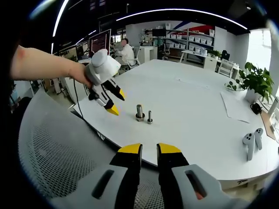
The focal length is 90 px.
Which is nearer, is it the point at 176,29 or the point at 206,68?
the point at 206,68

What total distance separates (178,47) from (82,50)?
5553mm

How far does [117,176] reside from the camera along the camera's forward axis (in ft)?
0.162

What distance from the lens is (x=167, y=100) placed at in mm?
458

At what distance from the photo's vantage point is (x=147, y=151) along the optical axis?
26.2cm

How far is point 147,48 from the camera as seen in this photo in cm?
330.6

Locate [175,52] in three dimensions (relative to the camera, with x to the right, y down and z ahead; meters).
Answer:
(1.734, -3.037, 4.594)

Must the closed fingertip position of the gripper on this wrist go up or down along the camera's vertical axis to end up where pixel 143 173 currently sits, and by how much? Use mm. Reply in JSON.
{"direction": "down", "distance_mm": 138}

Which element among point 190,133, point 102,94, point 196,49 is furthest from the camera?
point 196,49

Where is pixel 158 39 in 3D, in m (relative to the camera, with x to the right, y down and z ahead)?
(0.615, -2.958, 3.416)

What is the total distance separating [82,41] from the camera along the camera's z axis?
10.968 feet

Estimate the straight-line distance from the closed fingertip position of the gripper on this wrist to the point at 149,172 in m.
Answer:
0.160

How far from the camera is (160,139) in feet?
0.964

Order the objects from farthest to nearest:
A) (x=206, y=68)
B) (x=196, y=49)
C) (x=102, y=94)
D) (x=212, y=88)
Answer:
(x=196, y=49)
(x=206, y=68)
(x=212, y=88)
(x=102, y=94)

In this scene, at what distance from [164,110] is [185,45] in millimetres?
5425

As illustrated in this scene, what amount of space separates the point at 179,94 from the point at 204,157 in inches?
14.15

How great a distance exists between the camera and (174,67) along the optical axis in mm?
895

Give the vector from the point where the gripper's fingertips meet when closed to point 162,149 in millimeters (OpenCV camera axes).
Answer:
(8, -4, -32)

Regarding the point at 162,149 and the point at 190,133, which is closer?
the point at 162,149

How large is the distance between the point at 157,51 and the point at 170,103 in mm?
4326

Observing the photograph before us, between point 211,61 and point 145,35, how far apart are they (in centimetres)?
384.8

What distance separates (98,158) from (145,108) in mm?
288

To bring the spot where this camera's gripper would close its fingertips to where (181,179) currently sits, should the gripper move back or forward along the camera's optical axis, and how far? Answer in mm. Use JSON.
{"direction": "back", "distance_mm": 84}

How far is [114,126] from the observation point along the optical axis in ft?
1.127

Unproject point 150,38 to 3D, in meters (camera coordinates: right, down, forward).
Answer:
(0.282, -3.547, 4.050)

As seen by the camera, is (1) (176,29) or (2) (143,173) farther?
(1) (176,29)

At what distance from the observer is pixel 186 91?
1.718 feet
